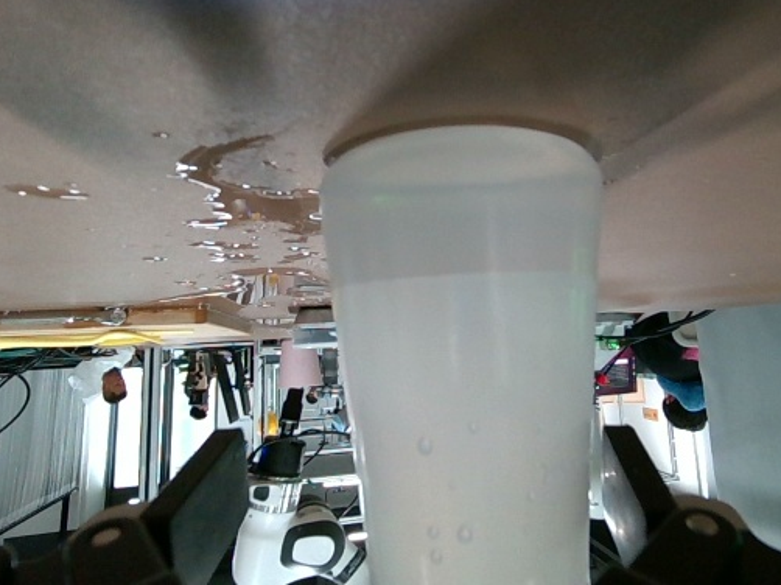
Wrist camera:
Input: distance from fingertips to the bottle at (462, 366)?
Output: 52 mm from the fingertips.
